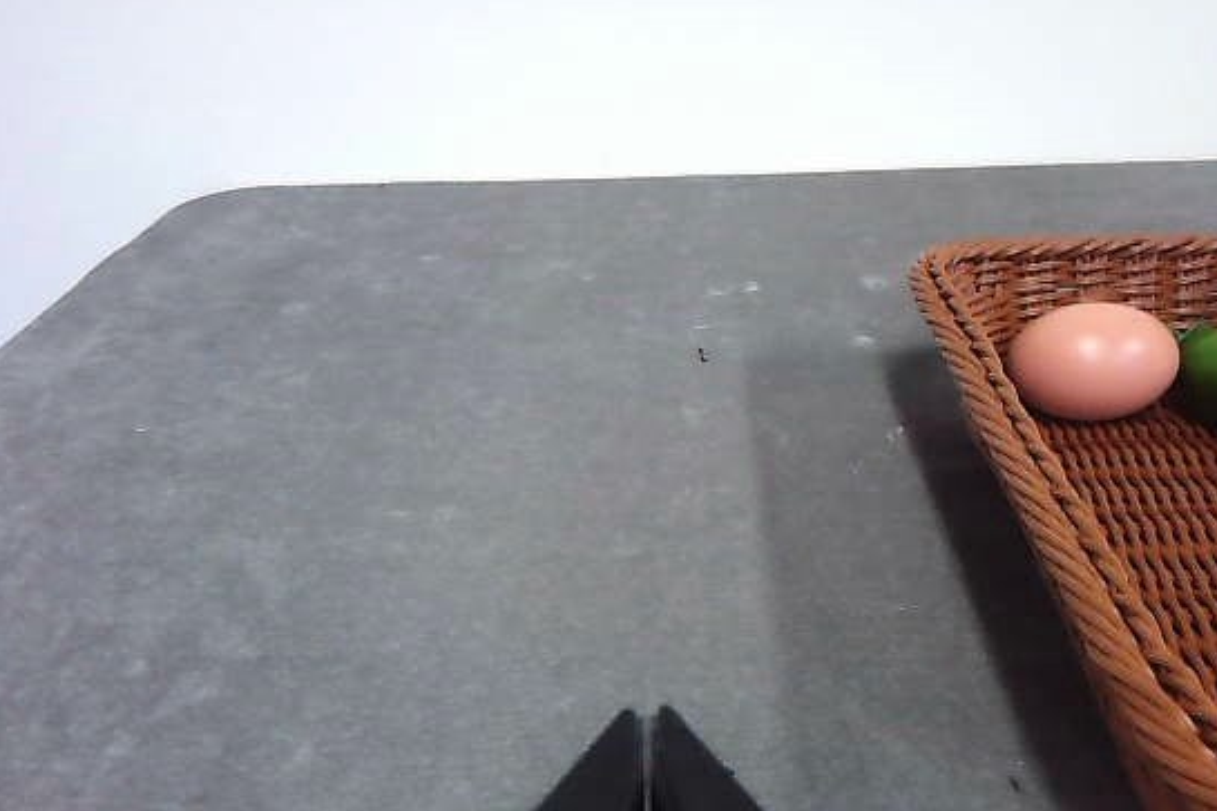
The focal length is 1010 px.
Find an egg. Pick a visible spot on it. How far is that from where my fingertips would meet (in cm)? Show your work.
Where the fingertips would meet: at (656, 736), depth: about 12.3 cm
Egg: at (1095, 358), depth: about 36.4 cm
Forward = object depth - fingertip depth = 36.4 - 12.3 = 24.1 cm
Right of the fingertips: about 15.8 cm
Down from the fingertips: about -7.8 cm
Total distance = sqrt(forward^2 + right^2 + down^2) = sqrt(24.1^2 + 15.8^2 + (-7.8)^2) = 29.9 cm
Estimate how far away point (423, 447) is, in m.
0.406
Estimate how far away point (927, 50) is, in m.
0.656
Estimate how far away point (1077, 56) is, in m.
0.659
